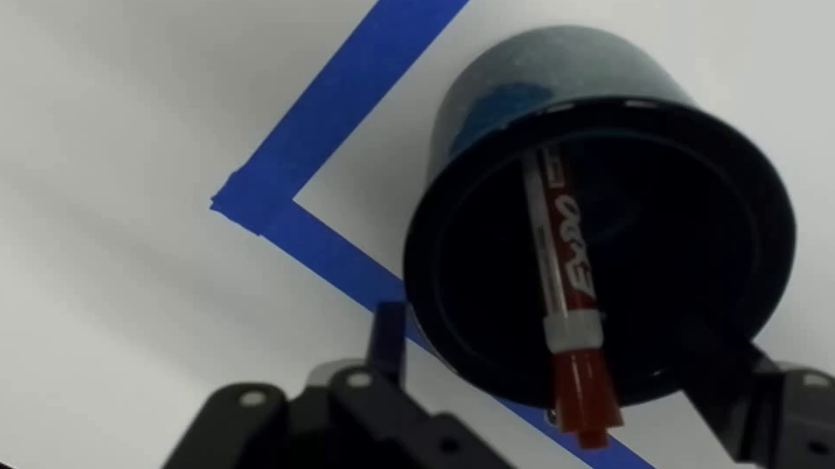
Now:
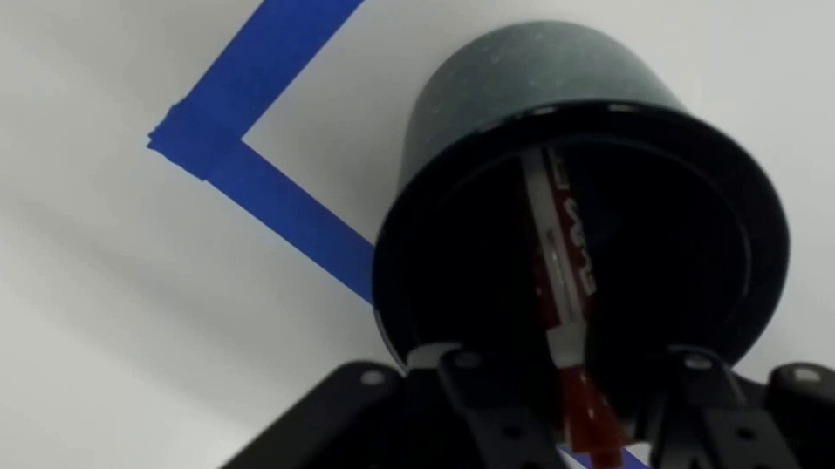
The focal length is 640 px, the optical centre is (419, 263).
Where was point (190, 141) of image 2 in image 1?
[248, 202]
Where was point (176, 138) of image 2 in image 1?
[236, 200]
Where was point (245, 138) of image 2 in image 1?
[296, 198]
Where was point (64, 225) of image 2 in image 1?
[136, 275]
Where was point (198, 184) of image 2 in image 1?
[254, 238]
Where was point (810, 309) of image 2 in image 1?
[819, 335]
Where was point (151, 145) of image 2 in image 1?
[213, 206]
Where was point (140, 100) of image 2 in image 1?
[204, 168]
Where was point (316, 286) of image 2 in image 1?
[359, 324]
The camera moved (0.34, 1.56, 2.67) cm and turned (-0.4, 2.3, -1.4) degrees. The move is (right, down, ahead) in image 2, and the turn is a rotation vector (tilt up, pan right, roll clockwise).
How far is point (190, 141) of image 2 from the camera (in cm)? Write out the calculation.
Match in image 1: (248, 202)
Lens distortion: small
Without the rotation = (248, 202) rotated by (0.4, -2.3, 1.4) degrees = (222, 192)
Shift in y = 192 − 141 = 51 px
Pixels from centre = 192 − 263 = -71 px
Depth = (focal length × move down − pixels from centre × move ahead) ÷ shift = (640 × 1.56 − (-71) × 2.67) ÷ 51 = (998.4 − (-189.57)) ÷ 51 = 1187.97 ÷ 51 = 23.3 cm
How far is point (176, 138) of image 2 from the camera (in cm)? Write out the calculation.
Match in image 1: (236, 200)
Lens distortion: small
Without the rotation = (236, 200) rotated by (0.4, -2.3, 1.4) degrees = (209, 190)
Shift in y = 190 − 138 = 52 px
Pixels from centre = 190 − 263 = -73 px
Depth = (focal length × move down − pixels from centre × move ahead) ÷ shift = (640 × 1.56 − (-73) × 2.67) ÷ 52 = (998.4 − (-194.91)) ÷ 52 = 1193.31 ÷ 52 = 22.9 cm
